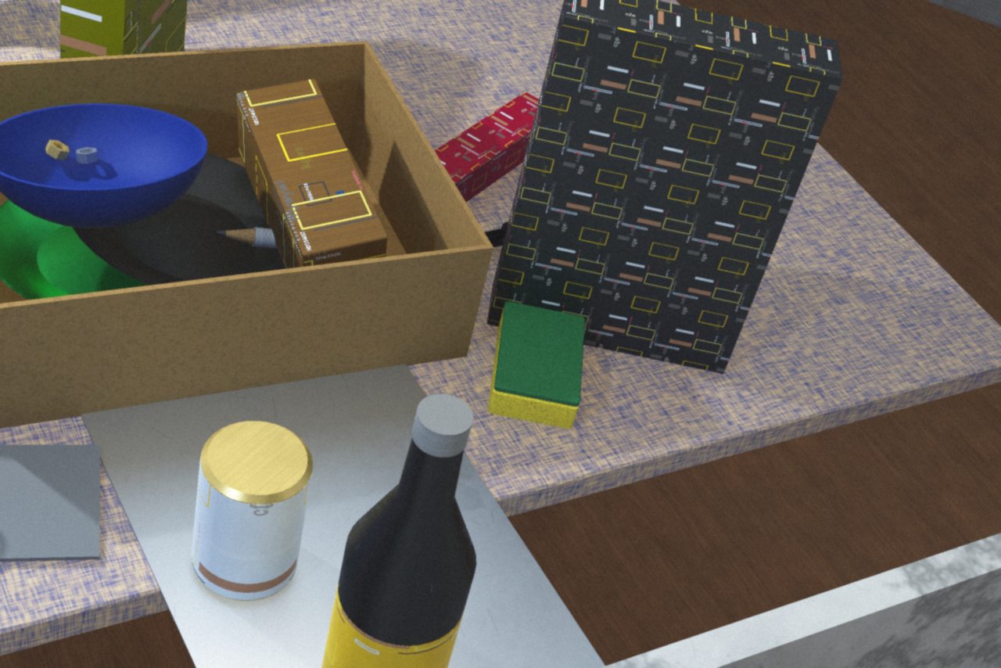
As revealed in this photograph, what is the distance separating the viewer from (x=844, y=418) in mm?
1345

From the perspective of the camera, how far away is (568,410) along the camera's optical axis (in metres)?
1.23

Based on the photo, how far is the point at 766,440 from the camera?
1.31 metres

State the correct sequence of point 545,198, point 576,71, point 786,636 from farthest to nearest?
point 545,198 > point 576,71 > point 786,636

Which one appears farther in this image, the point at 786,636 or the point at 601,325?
the point at 601,325

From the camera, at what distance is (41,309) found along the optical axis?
1064 millimetres

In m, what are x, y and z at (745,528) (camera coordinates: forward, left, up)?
(2.122, -0.343, -0.272)

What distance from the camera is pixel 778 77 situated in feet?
3.72

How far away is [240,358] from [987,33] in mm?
2657

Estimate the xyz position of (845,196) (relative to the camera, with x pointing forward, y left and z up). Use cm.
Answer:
(157.8, -35.9, 14.3)

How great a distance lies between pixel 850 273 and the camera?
147.9 centimetres

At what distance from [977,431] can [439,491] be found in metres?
1.74

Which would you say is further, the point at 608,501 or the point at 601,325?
the point at 608,501

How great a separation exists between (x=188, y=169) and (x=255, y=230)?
12.5cm

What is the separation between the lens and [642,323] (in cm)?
130.1

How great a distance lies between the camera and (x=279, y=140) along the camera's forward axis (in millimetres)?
1259

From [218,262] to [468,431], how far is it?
529 mm
